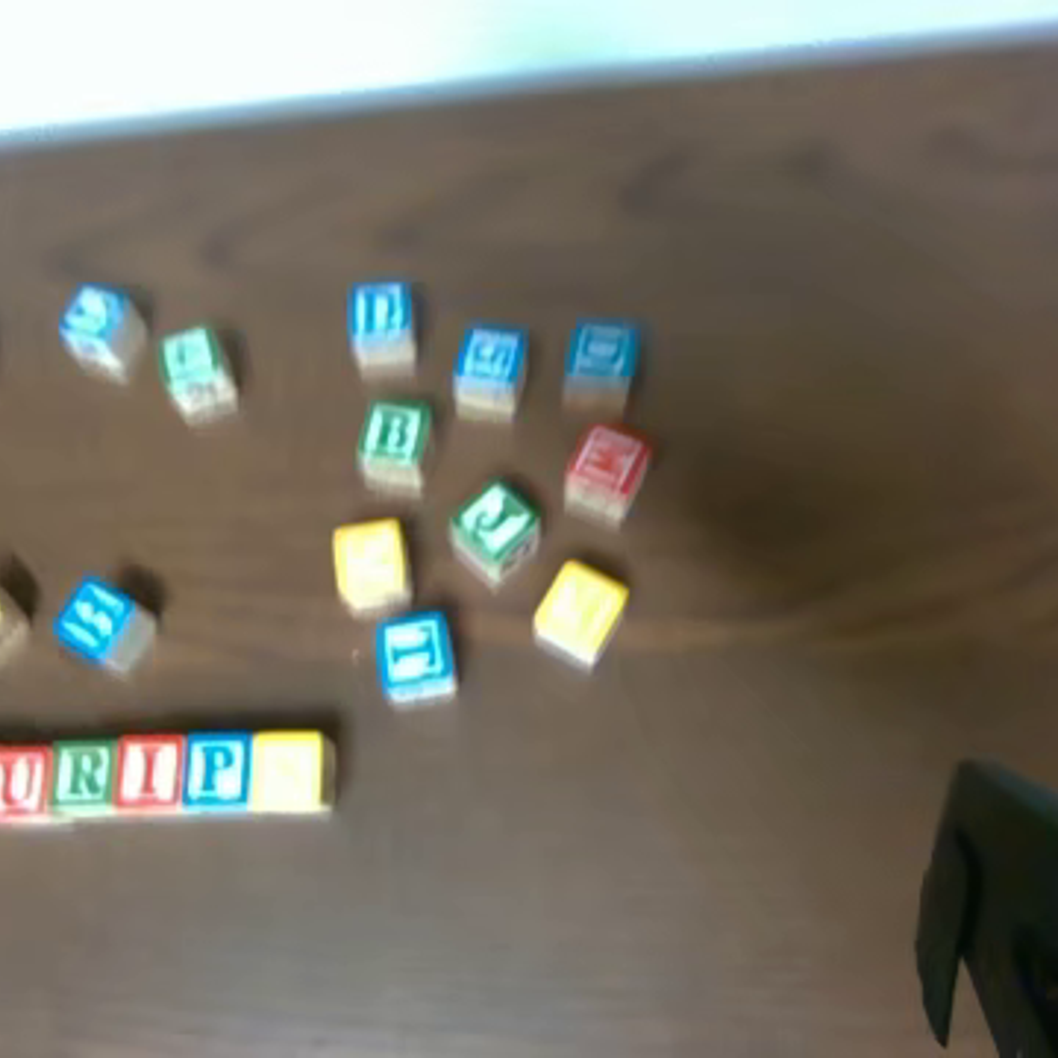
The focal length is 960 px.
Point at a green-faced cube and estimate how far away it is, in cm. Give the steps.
Location: (498, 518)
Opposite edges: (465, 562), (528, 500)
Size in pixels = √((528 − 465)² + (562 − 500)²) = 88 px
True size ≈ 4.0 cm
Distance from the camera = focal length × true size ÷ size in pixels = 960 × 4.0 ÷ 88 = 43.6 cm
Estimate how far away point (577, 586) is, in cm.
41.2
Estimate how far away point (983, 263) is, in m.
0.480
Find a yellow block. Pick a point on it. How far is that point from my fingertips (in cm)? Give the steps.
Where the fingertips would meet: at (423, 874), depth ≈ 9.5 cm
Yellow block: at (289, 750), depth ≈ 40.2 cm
Forward = object depth − fingertip depth = 40.2 − 9.5 = 30.7 cm
Right of the fingertips ≈ -5.7 cm
Down from the fingertips ≈ 6.0 cm
Distance = √(forward² + right² + down²) = √(30.7² + (-5.7)² + 6.0²) = 31.8 cm
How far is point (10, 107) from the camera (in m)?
0.592
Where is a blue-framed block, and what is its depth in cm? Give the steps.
Location: (216, 777)
Opposite edges: (217, 733), (217, 809)
Size in pixels = 809 − 733 = 76 px
True size ≈ 3.2 cm
Distance from the camera = focal length × true size ÷ size in pixels = 960 × 3.2 ÷ 76 = 40.4 cm
